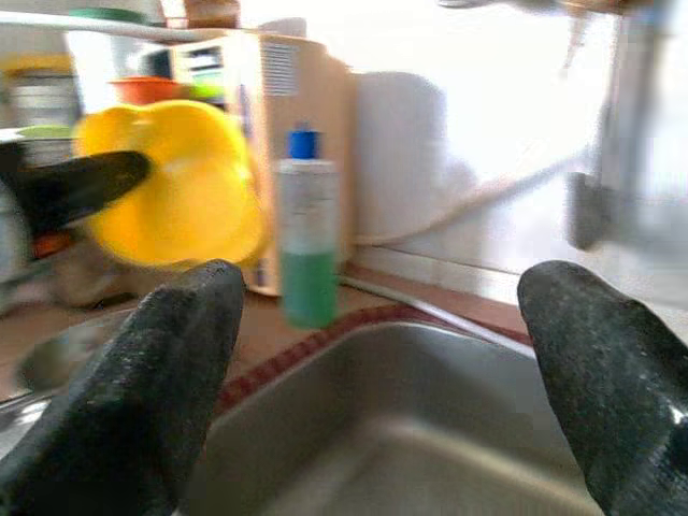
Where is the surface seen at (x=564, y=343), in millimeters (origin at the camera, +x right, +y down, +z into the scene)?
(41, 17, 79)

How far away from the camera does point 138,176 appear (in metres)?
0.285

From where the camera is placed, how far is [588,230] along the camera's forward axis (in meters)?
0.375

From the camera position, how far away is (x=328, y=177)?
42.0 centimetres

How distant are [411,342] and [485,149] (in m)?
0.232

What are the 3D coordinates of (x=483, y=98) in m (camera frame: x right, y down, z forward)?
(0.154, -0.168, 0.471)

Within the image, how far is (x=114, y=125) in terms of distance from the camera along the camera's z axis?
286 millimetres

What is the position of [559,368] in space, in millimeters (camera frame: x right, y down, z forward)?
(41, 22, 81)

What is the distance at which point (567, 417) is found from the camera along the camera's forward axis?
0.258 feet

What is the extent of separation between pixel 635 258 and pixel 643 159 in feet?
0.314

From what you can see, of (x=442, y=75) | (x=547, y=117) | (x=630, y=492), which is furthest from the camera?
(x=442, y=75)

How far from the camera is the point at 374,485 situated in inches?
17.76

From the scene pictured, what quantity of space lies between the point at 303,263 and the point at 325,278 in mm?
29

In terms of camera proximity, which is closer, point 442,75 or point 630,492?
point 630,492

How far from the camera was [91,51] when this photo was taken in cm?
56.1

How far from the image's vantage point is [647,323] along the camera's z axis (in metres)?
0.066

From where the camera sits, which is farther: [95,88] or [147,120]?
[95,88]

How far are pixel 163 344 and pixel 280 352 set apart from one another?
364 mm

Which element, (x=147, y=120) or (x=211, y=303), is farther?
(x=147, y=120)

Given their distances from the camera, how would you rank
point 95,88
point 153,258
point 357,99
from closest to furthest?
point 153,258 < point 357,99 < point 95,88

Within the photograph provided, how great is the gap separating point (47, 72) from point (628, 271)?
3.160 ft

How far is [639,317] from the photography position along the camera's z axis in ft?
0.220

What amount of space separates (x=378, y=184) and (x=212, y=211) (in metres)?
0.314
